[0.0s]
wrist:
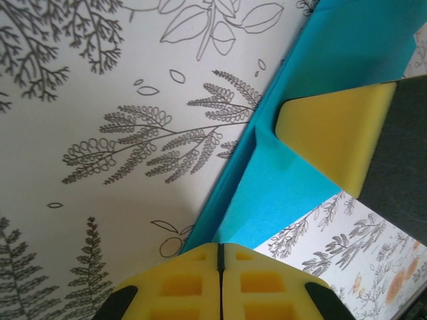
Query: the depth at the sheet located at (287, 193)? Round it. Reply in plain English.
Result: The distance between the lens and the sheet located at (287, 193) is 12 cm.
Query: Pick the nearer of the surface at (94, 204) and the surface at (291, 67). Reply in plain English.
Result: Comparing the surface at (94, 204) and the surface at (291, 67), the smaller distance from the camera belongs to the surface at (94, 204).
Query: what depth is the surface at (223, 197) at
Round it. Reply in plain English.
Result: The surface at (223, 197) sits 10 cm from the camera.
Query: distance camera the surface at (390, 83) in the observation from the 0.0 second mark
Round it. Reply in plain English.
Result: Relative to the camera, the surface at (390, 83) in the observation from the 0.0 second mark sits at a depth of 7 cm.
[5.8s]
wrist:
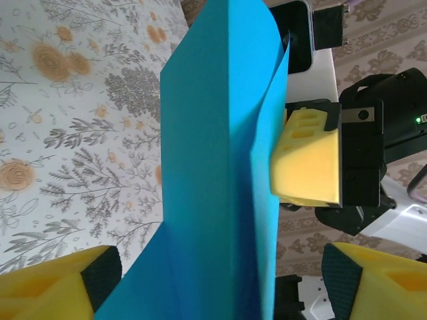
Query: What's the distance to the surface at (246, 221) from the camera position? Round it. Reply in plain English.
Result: The camera is separated from the surface at (246, 221) by 9 cm.
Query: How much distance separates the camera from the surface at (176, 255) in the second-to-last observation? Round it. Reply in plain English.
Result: Looking through the camera, the surface at (176, 255) in the second-to-last observation is about 9 cm away.
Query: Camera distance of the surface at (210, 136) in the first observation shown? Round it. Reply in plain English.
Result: Judging by eye, the surface at (210, 136) in the first observation shown is 9 cm from the camera.
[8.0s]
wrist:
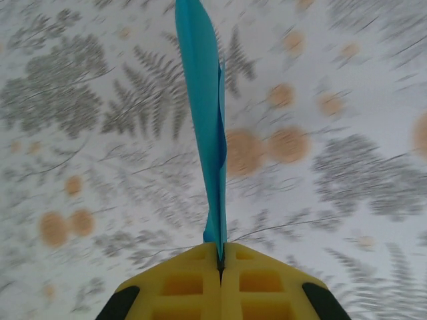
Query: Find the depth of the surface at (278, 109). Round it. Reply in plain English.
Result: Along the camera's viewing axis, the surface at (278, 109) is 21 cm out.
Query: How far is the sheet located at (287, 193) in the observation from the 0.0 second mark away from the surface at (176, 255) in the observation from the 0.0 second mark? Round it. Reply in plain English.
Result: Measured in 3D, the distance from the sheet located at (287, 193) in the observation from the 0.0 second mark to the surface at (176, 255) in the observation from the 0.0 second mark is 6 cm.
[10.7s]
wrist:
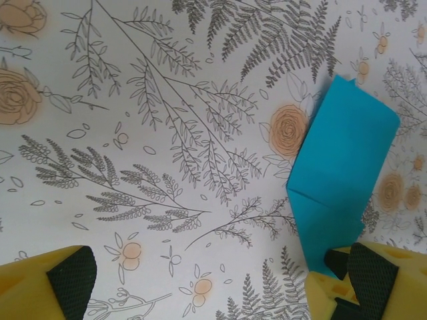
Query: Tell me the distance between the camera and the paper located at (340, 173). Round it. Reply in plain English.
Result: The distance from the camera to the paper located at (340, 173) is 23 cm.
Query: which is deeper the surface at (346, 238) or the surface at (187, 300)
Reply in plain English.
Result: Looking at the surface at (346, 238) and the surface at (187, 300), the one further back is the surface at (346, 238).
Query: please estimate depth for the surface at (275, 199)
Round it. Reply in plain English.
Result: The estimated depth of the surface at (275, 199) from the camera is 20 cm.
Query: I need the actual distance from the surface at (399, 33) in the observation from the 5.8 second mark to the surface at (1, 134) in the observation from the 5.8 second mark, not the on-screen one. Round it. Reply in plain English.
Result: Going straight from the surface at (399, 33) in the observation from the 5.8 second mark to the surface at (1, 134) in the observation from the 5.8 second mark covers 74 cm.
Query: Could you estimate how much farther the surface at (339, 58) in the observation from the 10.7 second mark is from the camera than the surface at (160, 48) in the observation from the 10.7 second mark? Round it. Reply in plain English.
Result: The extra depth of the surface at (339, 58) in the observation from the 10.7 second mark over the surface at (160, 48) in the observation from the 10.7 second mark is 6 cm.
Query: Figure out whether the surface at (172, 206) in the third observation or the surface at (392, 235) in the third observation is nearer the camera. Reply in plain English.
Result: In the comparison between the surface at (392, 235) in the third observation and the surface at (172, 206) in the third observation, the closer to the camera is the surface at (392, 235) in the third observation.
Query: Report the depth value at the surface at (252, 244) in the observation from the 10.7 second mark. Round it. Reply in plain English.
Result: Looking through the camera, the surface at (252, 244) in the observation from the 10.7 second mark is about 19 cm away.
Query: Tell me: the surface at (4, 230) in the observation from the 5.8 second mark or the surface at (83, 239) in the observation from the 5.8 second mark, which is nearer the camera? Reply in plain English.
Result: Out of the surface at (4, 230) in the observation from the 5.8 second mark and the surface at (83, 239) in the observation from the 5.8 second mark, closest to the camera is the surface at (4, 230) in the observation from the 5.8 second mark.
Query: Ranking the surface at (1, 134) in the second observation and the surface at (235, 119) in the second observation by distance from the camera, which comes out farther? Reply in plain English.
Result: Between the surface at (235, 119) in the second observation and the surface at (1, 134) in the second observation, the one that lies farther from the camera is the surface at (1, 134) in the second observation.
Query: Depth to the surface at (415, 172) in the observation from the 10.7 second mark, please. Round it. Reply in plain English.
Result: Looking through the camera, the surface at (415, 172) in the observation from the 10.7 second mark is about 28 cm away.
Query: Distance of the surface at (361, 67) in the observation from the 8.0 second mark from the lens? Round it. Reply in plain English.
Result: The camera sees the surface at (361, 67) in the observation from the 8.0 second mark at a depth of 19 cm.
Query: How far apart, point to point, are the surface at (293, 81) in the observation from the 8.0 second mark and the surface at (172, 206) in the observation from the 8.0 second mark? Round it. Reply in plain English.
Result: The surface at (293, 81) in the observation from the 8.0 second mark and the surface at (172, 206) in the observation from the 8.0 second mark sit about 15 cm from each other.
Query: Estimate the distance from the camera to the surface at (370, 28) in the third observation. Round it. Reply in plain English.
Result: The range from the camera to the surface at (370, 28) in the third observation is 19 cm.
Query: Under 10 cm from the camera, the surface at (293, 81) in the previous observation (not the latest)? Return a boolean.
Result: False
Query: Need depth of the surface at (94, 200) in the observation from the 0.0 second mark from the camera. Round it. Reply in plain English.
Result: The camera is separated from the surface at (94, 200) in the observation from the 0.0 second mark by 7 cm.
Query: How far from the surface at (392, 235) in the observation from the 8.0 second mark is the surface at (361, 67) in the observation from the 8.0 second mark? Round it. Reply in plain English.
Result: In the real scene, the surface at (361, 67) in the observation from the 8.0 second mark and the surface at (392, 235) in the observation from the 8.0 second mark are separated by 12 cm, point to point.
